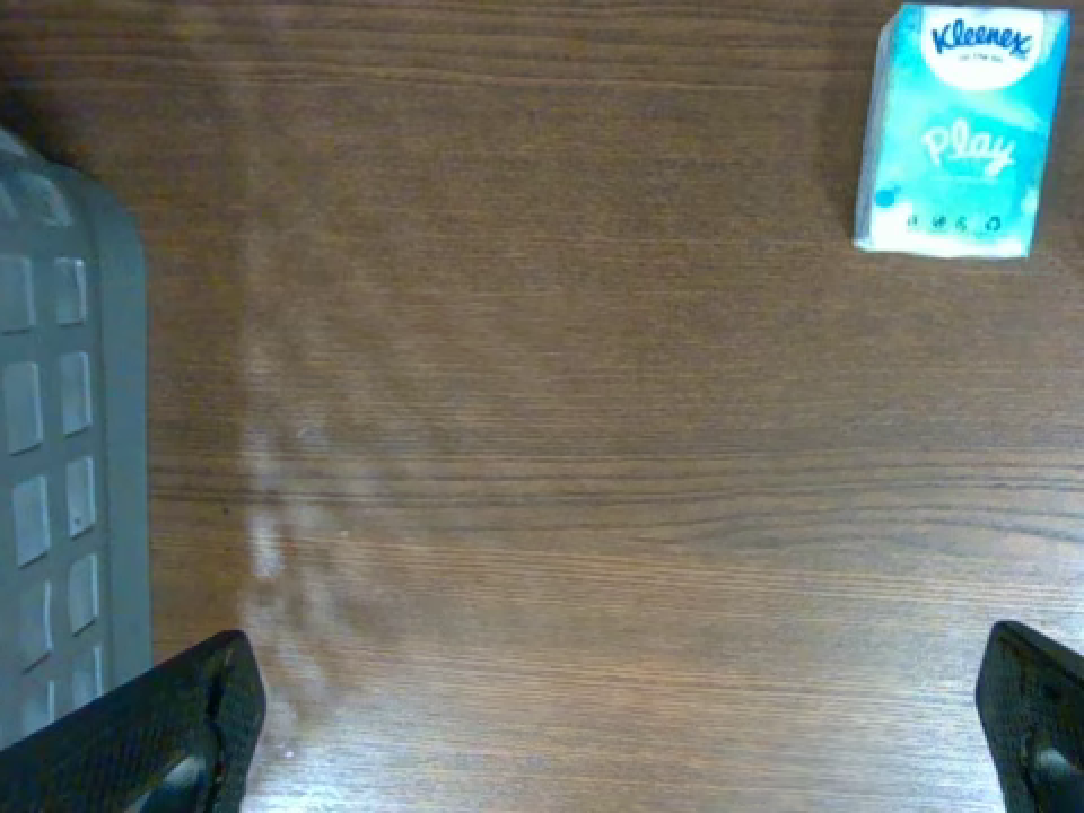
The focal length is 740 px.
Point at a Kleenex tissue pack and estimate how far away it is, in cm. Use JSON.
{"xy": [972, 57], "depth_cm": 22.6}
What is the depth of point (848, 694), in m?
0.298
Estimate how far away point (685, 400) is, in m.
0.282
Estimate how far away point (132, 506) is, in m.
0.299
